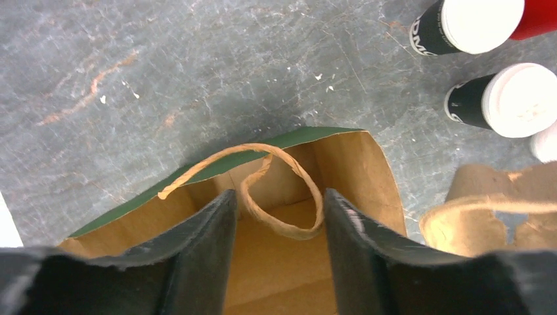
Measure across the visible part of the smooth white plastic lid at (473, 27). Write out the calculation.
Actual size ~ 8.1 cm
Endpoints: (443, 27), (516, 27)
Size in pixels = 516 - 443 = 73 px
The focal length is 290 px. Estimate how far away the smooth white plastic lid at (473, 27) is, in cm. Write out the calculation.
Depth = focal length * actual size / size in pixels = 290 * 8.1 / 73 = 32.2 cm
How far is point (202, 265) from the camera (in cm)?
8.4
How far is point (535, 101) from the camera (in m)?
0.338
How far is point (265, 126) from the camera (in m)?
0.433
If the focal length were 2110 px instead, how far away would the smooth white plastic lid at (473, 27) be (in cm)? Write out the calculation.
Depth = focal length * actual size / size in pixels = 2110 * 8.1 / 73 = 234.1 cm
